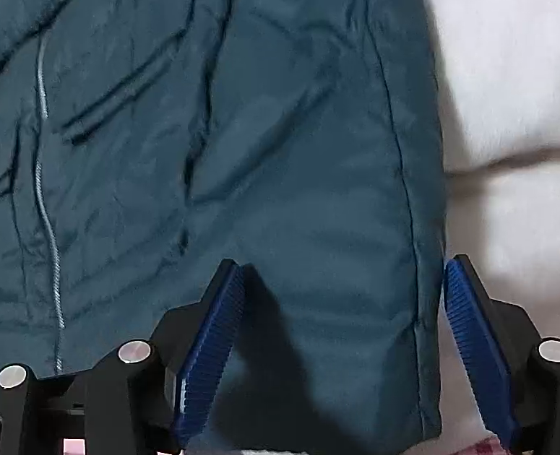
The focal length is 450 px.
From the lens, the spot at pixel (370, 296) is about 12.1 cm away.
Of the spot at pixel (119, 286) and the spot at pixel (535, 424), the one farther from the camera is the spot at pixel (119, 286).
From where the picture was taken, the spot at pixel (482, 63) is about 14.4 cm away.
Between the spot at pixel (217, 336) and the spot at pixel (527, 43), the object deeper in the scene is the spot at pixel (527, 43).
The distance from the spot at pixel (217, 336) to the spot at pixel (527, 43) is 14.3 cm.
